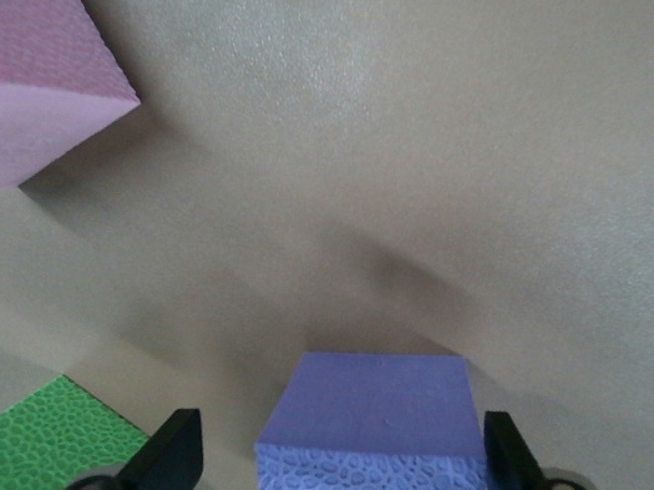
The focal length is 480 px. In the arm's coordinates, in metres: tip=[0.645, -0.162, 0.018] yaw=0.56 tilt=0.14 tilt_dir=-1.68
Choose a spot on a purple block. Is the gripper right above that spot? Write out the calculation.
Purple block: at (370, 449)
Going straight down, the gripper lands at: (342, 438)
Gap right in the picture ≈ 0.013 m
Gap up in the picture ≈ 0.019 m, ignoring height (the point only appears below the landing spot because of the viewpoint)
Picture right, in the arm's axes = (cos(yaw), sin(yaw)) = (cos(0.56), sin(0.56)) = (0.847, 0.531)
Picture up, in the arm's axes = (-sin(yaw), cos(yaw)) = (-0.531, 0.847)
Move = gap right · picture right + gap up · picture up = 0.013 · (0.847, 0.531) + 0.019 · (-0.531, 0.847) = (0.001, 0.023) m
New position = tip + move = (0.645, -0.162) + (0.001, 0.023) = (0.646, -0.139) m
Distance to move = √(0.001² + 0.023²) = 0.023 m
Lined up (within 0.02 m)? 0.023 ≥ 0.02, so no
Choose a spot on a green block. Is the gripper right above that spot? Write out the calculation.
Green block: at (60, 434)
Going straight down, the gripper lands at: (342, 438)
Gap right in the picture ≈ -0.107 m
Gap up in the picture ≈ -0.005 m
Picture right, in the arm's axes = (cos(yaw), sin(yaw)) = (cos(0.56), sin(0.56)) = (0.847, 0.531)
Picture up, in the arm's axes = (-sin(yaw), cos(yaw)) = (-0.531, 0.847)
Move = gap right · picture right + gap up · picture up = -0.107 · (0.847, 0.531) + (-0.005) · (-0.531, 0.847) = (-0.088, -0.061) m
New position = tip + move = (0.645, -0.162) + (-0.088, -0.061) = (0.557, -0.223) m
Distance to move = √((-0.088)² + (-0.061)²) = 0.107 m
Lined up (within 0.02 m)? 0.107 ≥ 0.02, so no
